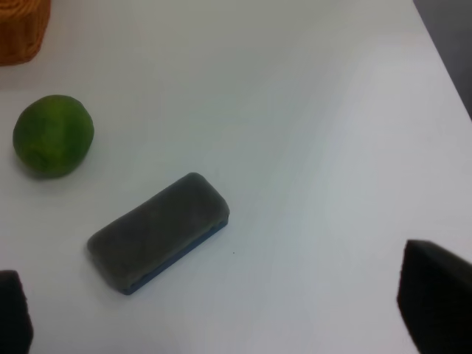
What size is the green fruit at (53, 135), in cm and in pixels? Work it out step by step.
Physical size ≈ 5.6 cm
Opposite edges: (20, 160), (87, 112)
Apparent size = √((87 - 20)² + (160 - 112)²) = 82 px
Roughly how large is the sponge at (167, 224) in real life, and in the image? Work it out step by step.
Physical size ≈ 9.4 cm
Opposite edges: (99, 273), (216, 191)
Apparent size = √((216 - 99)² + (273 - 191)²) = 143 px
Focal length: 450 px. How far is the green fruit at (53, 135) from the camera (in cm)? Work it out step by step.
Distance from the camera = focal length × physical size / apparent size = 450 × 5.6 / 82 = 30.7 cm
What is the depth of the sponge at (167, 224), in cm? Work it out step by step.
Distance from the camera = focal length × physical size / apparent size = 450 × 9.4 / 143 = 29.6 cm
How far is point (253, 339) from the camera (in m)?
0.274
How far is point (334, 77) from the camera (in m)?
0.417
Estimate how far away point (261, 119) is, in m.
0.381
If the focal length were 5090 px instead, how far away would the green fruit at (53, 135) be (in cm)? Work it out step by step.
Distance from the camera = focal length × physical size / apparent size = 5090 × 5.6 / 82 = 347.6 cm
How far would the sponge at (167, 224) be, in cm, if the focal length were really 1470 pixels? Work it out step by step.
Distance from the camera = focal length × physical size / apparent size = 1470 × 9.4 / 143 = 96.6 cm
